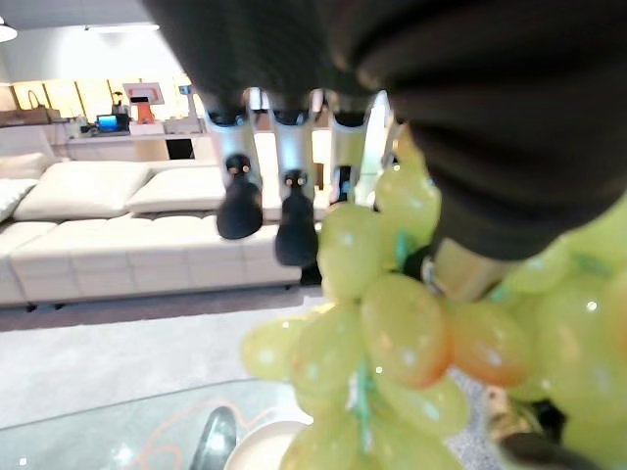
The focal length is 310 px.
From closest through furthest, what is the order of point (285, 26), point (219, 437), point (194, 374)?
point (285, 26), point (219, 437), point (194, 374)

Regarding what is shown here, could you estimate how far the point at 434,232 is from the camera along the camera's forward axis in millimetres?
84

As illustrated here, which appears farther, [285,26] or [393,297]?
[393,297]

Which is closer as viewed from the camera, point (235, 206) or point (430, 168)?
point (430, 168)

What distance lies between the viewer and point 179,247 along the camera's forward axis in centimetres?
147.4

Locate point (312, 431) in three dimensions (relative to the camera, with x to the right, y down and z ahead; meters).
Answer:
(-0.003, 0.062, 0.103)

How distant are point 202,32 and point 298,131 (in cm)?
5.0

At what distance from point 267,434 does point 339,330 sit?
541 millimetres

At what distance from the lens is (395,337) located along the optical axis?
0.083m

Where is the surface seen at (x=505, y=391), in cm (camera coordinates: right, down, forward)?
(6.1, 4.7, 10.0)

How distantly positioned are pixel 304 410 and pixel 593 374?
0.088m

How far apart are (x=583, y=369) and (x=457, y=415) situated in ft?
0.124

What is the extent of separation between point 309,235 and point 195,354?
1.356 m

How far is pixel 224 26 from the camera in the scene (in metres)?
0.064

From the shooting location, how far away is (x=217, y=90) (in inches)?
3.39

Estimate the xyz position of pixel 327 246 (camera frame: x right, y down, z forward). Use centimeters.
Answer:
(0.2, -0.2, 10.1)

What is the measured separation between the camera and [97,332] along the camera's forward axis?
1.393 m

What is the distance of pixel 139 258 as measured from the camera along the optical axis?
146.0cm

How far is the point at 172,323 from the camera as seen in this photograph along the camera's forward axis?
1444 millimetres

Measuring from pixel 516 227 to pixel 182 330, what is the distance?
1.553m

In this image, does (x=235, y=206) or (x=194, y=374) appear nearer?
(x=235, y=206)

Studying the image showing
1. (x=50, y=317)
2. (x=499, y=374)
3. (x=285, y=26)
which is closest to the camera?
(x=285, y=26)

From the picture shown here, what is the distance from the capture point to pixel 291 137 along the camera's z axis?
113mm
